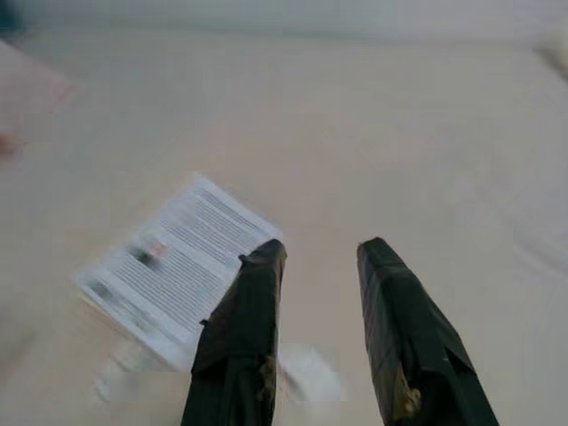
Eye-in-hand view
the point at [255, 301] depth (from camera): 7.3 centimeters
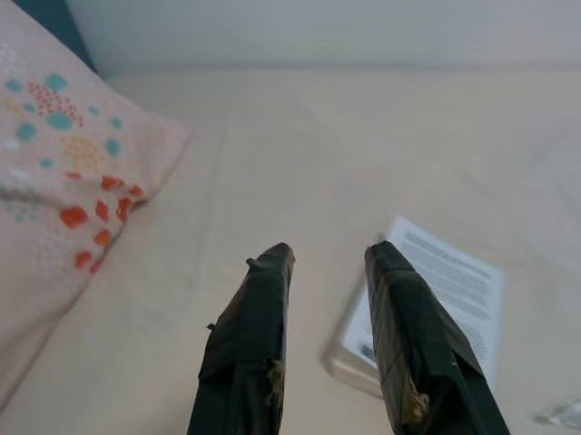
the point at [69, 335] depth (from camera): 43.1 centimeters
